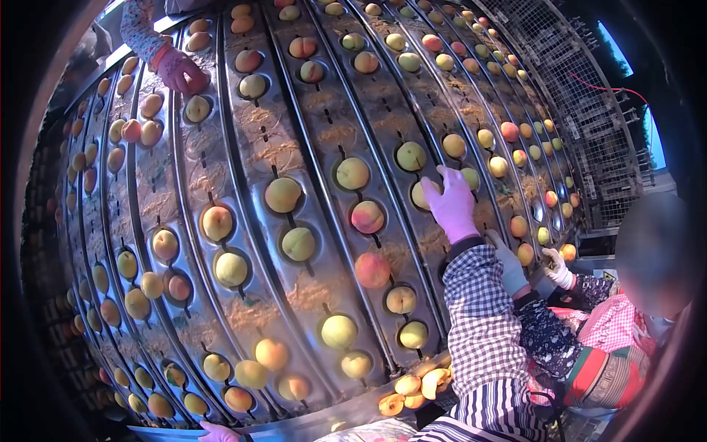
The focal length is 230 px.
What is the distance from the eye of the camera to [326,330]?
0.376 metres

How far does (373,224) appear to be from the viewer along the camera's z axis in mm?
419

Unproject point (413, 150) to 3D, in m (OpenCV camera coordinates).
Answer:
(0.114, -0.140, 0.449)

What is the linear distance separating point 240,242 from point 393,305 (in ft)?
1.036

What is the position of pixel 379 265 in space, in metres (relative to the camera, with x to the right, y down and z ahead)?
(0.034, 0.081, 0.377)

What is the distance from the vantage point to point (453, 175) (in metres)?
0.404

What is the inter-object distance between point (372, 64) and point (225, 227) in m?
0.495

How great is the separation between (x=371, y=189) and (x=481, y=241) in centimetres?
23.6

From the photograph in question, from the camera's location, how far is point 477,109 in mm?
558

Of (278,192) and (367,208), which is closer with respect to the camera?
(278,192)

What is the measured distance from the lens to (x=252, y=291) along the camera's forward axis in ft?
1.220

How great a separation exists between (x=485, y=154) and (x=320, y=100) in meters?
0.453

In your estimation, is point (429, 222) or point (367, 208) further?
point (429, 222)

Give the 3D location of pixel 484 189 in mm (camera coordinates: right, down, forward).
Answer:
(327, -74, 521)

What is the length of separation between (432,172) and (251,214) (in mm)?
390

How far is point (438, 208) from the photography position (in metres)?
0.385

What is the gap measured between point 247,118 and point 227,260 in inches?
11.23

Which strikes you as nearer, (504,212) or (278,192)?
(278,192)

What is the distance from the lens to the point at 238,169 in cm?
38.7

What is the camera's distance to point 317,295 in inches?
15.61

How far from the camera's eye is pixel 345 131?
451mm
